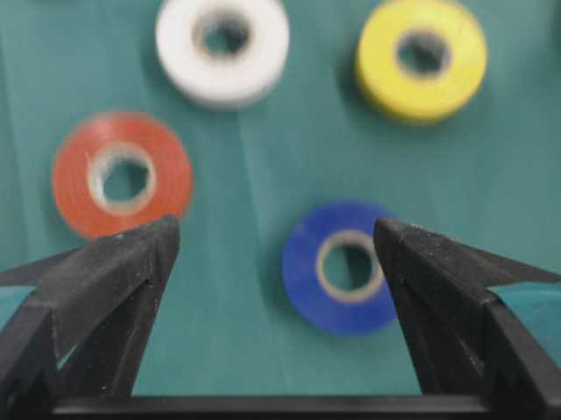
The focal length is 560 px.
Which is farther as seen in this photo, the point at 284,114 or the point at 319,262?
the point at 284,114

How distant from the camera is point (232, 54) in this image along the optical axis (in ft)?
1.112

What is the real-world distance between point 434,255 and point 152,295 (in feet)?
0.233

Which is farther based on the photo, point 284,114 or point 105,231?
point 284,114

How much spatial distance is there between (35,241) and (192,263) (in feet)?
0.295

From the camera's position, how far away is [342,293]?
11.81 inches

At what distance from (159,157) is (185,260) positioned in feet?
0.197

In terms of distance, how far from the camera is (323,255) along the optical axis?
0.303m

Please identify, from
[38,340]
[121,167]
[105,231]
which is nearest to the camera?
[38,340]

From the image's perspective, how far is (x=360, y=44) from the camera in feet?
1.070

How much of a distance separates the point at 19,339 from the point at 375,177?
264mm

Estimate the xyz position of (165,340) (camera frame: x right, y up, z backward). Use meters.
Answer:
(-0.060, -0.076, -0.311)

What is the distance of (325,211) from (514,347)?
8.66 inches

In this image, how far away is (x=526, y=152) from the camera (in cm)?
33.6

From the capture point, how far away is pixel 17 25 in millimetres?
337

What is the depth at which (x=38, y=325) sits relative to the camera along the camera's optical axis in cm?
9.1

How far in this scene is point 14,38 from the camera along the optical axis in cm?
33.6

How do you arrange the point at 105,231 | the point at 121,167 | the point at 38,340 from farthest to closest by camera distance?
the point at 121,167 > the point at 105,231 > the point at 38,340

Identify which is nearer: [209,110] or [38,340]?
[38,340]

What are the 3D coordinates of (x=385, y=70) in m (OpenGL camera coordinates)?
(0.065, 0.078, -0.322)

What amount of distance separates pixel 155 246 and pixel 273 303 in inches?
7.17

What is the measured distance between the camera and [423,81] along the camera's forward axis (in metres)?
0.322

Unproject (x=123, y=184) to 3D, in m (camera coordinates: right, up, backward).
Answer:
(-0.087, 0.012, -0.323)
